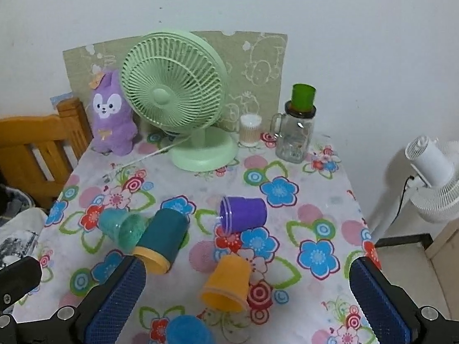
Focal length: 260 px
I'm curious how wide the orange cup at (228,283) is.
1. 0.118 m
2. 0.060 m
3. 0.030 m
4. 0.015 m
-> 2
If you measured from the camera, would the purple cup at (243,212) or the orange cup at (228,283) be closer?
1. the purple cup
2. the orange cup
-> 2
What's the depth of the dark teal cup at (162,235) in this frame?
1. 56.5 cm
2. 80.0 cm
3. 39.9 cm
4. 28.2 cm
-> 3
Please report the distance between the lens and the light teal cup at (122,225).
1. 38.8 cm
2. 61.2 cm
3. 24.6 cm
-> 1
